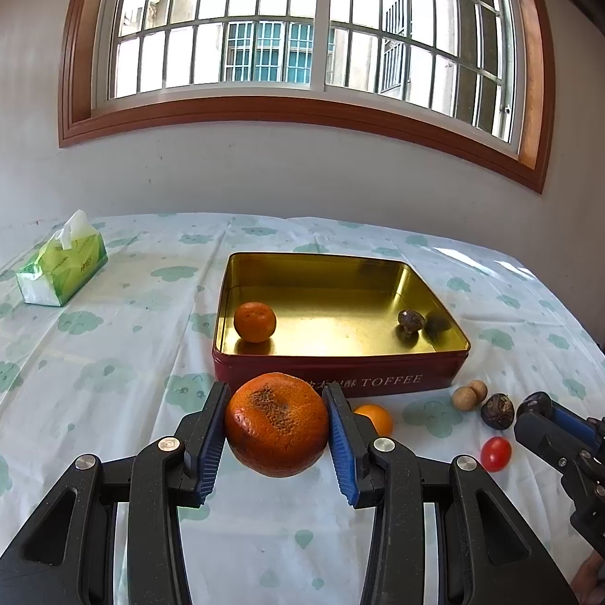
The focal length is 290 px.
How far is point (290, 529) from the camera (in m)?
0.15
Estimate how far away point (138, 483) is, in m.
0.06
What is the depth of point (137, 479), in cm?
6.1
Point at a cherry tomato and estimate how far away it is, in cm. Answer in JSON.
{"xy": [497, 450], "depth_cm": 16.1}
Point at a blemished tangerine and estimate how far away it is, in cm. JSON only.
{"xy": [274, 417], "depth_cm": 9.4}
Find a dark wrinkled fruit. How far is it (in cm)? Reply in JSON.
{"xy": [497, 412], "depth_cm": 19.6}
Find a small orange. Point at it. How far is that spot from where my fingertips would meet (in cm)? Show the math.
Where the fingertips would meet: at (274, 390), depth ≈ 13.1 cm
Small orange: at (254, 322), depth ≈ 26.5 cm
Ahead = object depth − fingertip depth = 26.5 − 13.1 = 13.4 cm
Right of the fingertips ≈ -1.9 cm
Down from the fingertips ≈ -2.9 cm
Total distance = √(ahead² + right² + down²) = √(13.4² + (-1.9)² + (-2.9)²) = 13.8 cm
